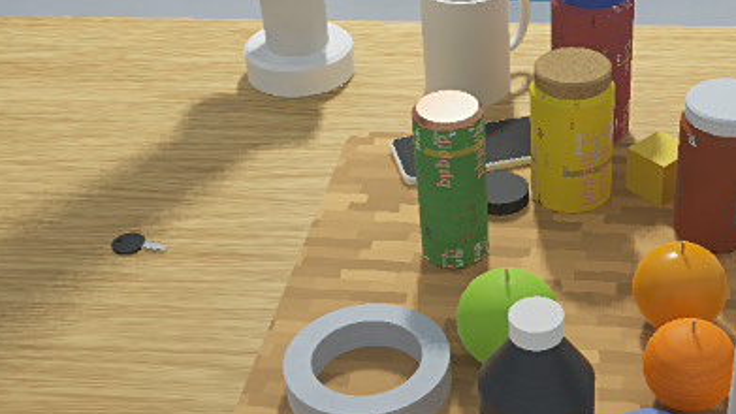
Prompt: Camera distance of the cube at <652, 168> in cm?
Response: around 96.0 cm

Prompt: Camera distance of the point at <290, 160> in cm?
Response: around 107.9 cm

Prompt: Camera distance of the point at <697, 311> in cm?
Response: around 80.5 cm

Prompt: Camera distance of the point at <48, 164> in cm?
Response: around 110.6 cm

